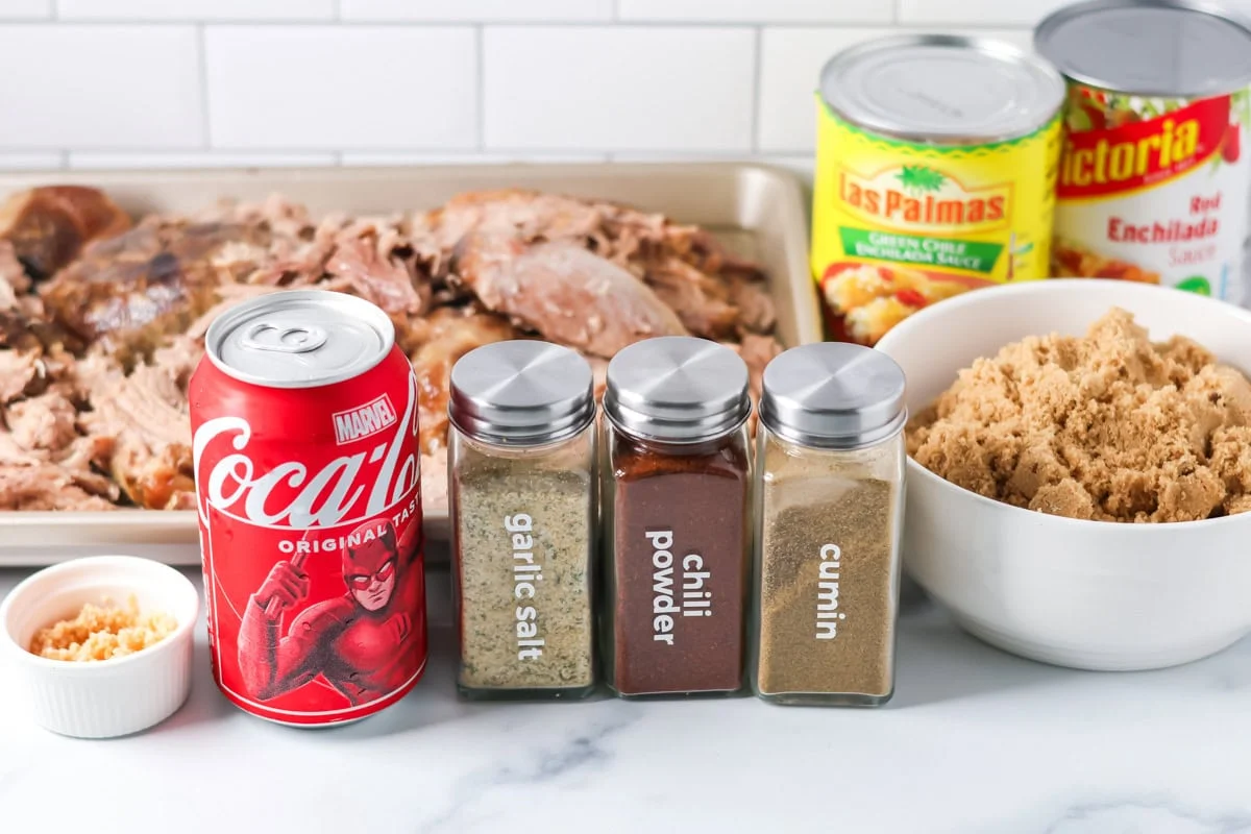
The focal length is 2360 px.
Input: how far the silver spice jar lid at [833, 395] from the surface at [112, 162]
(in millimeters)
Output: 419 mm
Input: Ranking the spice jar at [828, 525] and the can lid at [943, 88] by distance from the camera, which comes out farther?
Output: The can lid
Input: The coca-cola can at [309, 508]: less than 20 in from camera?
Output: Nope
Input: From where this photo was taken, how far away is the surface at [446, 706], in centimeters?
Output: 76.6 cm
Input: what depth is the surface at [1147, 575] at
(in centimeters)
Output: 73.1 cm
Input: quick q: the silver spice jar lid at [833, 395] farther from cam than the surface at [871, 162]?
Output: Nope
